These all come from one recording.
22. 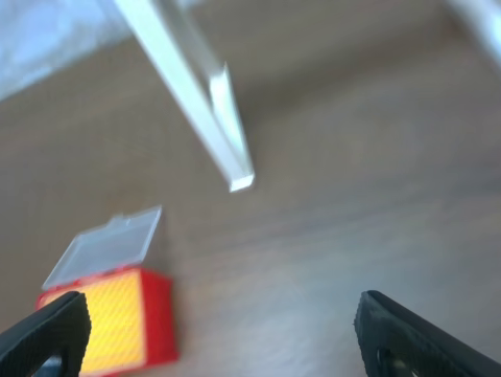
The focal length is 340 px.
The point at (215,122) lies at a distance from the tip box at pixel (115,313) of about 19.1 centimeters.
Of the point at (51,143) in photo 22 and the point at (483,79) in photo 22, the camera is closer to the point at (483,79) in photo 22.
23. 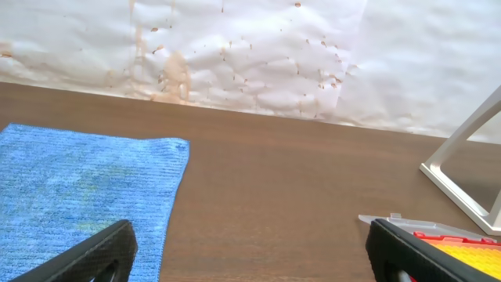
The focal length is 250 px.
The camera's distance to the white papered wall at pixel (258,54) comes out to 55.6 centimeters.
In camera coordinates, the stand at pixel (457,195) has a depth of 42.1 centimeters.
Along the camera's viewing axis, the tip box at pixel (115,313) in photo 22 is 29.5 centimeters out.
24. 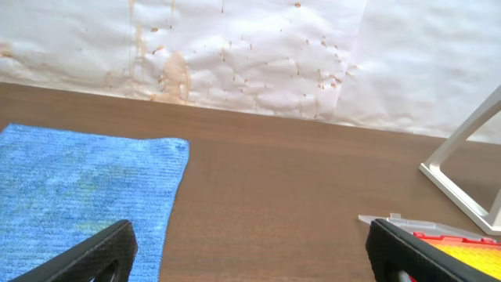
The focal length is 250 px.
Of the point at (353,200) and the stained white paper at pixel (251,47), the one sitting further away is the stained white paper at pixel (251,47).
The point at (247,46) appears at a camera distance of 54.8 centimeters.
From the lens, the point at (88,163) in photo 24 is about 36.4 centimeters away.
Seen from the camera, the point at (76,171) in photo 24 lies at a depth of 34.6 centimeters.
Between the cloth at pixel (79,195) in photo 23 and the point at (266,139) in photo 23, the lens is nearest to the cloth at pixel (79,195) in photo 23.
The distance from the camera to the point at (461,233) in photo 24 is 35.9 centimeters.
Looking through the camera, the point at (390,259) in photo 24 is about 7.6 centimeters away.
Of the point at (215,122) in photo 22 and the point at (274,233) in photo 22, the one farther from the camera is the point at (274,233) in photo 22.
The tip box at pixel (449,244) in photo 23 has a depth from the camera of 26.4 centimeters.
